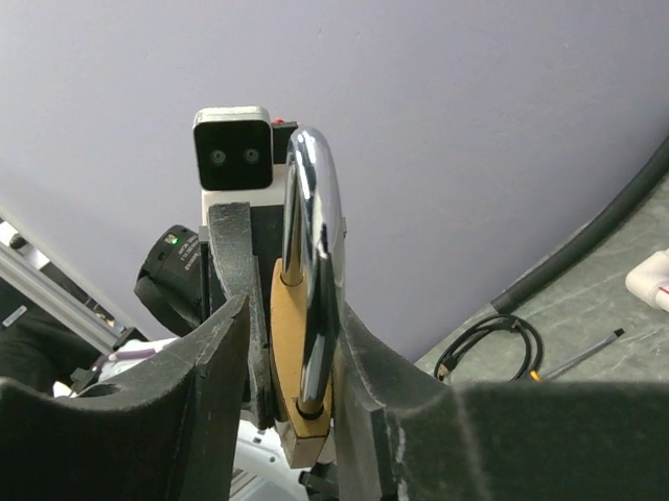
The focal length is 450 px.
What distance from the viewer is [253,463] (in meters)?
0.469

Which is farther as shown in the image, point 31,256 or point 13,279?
point 31,256

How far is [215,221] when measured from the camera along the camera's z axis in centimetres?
21.7

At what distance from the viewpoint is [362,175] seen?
0.670m

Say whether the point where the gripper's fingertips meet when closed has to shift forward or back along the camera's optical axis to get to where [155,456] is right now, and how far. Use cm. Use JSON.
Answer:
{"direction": "back", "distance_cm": 9.4}

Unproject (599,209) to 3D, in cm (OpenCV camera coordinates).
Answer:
(39.0, -6.1, 69.2)

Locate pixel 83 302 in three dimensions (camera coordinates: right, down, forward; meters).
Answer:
(-0.437, 0.090, 0.757)

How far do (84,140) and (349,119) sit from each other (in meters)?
0.406

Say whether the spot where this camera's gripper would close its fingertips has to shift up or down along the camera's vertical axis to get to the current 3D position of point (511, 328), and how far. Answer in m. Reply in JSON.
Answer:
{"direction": "down", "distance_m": 0.086}

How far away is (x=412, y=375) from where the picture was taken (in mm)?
83

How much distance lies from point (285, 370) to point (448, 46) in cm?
59.8

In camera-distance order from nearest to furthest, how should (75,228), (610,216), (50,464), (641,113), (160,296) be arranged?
1. (50,464)
2. (160,296)
3. (610,216)
4. (641,113)
5. (75,228)

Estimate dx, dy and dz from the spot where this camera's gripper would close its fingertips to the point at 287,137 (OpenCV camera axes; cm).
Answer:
(-1.1, -8.1, 10.2)

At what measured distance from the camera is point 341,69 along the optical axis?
62.3 centimetres

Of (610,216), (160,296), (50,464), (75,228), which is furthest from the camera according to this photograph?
(75,228)

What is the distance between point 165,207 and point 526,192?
547 millimetres

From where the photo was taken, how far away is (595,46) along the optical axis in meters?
0.623

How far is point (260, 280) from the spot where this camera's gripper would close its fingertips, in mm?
49

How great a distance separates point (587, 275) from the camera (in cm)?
59.2

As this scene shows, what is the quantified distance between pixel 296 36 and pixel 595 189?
0.482 metres

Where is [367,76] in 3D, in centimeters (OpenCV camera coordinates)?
(4.4, -24.0, 62.7)

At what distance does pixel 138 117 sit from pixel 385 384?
0.687 meters

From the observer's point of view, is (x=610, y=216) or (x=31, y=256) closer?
(x=610, y=216)

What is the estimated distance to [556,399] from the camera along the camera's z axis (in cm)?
3.4

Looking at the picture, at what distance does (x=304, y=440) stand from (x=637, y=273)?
1.619 ft

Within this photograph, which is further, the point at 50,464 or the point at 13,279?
the point at 13,279

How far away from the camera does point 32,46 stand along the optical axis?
24.59 inches
